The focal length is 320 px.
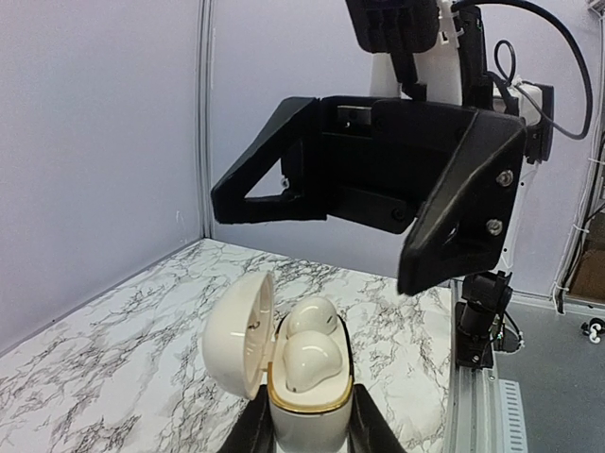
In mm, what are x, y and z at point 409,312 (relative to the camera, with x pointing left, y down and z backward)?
(-204, 161, -605)

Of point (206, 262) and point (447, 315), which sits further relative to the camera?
point (206, 262)

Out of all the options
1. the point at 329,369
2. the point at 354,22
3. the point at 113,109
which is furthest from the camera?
the point at 113,109

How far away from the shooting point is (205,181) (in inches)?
36.34

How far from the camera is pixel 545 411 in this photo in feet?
1.116

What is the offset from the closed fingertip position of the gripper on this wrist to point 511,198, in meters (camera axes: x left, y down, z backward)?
(-0.079, -0.066, -0.014)

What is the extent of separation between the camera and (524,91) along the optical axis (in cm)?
30.4

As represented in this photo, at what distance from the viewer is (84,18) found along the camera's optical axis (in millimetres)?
443

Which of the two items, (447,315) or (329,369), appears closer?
(329,369)

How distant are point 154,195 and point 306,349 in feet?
2.635

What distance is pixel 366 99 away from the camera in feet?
0.516

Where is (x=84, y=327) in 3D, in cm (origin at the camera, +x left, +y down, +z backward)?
(43.0, 18.3, -49.2)

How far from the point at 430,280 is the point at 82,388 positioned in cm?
51.8

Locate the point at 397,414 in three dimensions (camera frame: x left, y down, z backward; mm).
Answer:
(-121, 247, -374)

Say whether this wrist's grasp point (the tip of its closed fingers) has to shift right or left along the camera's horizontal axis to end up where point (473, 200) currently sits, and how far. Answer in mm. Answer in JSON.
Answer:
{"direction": "right", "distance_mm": 51}

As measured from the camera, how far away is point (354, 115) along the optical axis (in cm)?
15.9

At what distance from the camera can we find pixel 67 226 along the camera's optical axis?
0.536m

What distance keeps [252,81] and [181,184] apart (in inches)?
13.70

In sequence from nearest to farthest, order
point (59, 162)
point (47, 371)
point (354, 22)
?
point (354, 22), point (47, 371), point (59, 162)

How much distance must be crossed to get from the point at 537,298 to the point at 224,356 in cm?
82.6

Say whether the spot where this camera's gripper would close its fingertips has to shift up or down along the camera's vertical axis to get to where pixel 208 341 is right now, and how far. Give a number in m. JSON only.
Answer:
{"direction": "up", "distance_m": 0.028}

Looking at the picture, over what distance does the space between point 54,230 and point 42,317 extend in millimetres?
184

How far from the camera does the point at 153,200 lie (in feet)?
2.507

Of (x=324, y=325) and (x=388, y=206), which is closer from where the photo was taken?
(x=324, y=325)

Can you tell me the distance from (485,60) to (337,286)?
577mm

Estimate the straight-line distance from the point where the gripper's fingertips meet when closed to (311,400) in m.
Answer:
0.029

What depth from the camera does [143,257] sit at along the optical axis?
755 mm
